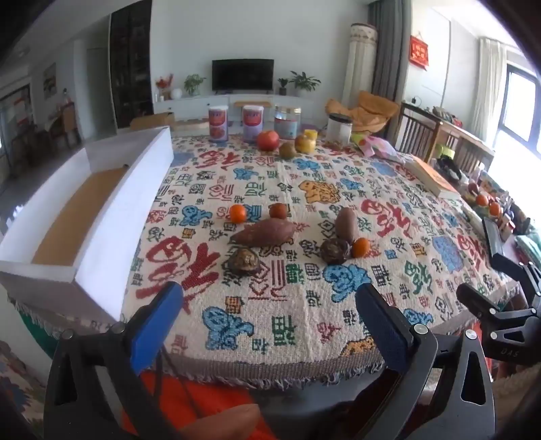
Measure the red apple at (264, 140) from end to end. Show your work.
True span: about 6.8 cm
Edge pixels: (256, 140), (279, 140)
Span in pixels = 279 - 256 = 23 px
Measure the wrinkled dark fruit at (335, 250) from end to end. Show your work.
True span: about 3.8 cm
Edge pixels: (335, 238), (335, 264)
Span in pixels = 264 - 238 = 26 px
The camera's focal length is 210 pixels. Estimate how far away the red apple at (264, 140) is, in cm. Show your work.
Depth = focal length * true span / span in pixels = 210 * 6.8 / 23 = 62.1 cm
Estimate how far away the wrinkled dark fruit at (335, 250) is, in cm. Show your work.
Depth = focal length * true span / span in pixels = 210 * 3.8 / 26 = 30.7 cm
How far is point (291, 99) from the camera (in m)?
2.529
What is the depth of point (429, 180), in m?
0.515
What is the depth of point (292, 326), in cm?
22.3
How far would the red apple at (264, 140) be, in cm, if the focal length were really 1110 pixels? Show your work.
Depth = focal length * true span / span in pixels = 1110 * 6.8 / 23 = 328.2 cm
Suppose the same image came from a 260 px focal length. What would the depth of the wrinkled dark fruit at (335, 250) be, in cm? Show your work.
Depth = focal length * true span / span in pixels = 260 * 3.8 / 26 = 38.0 cm
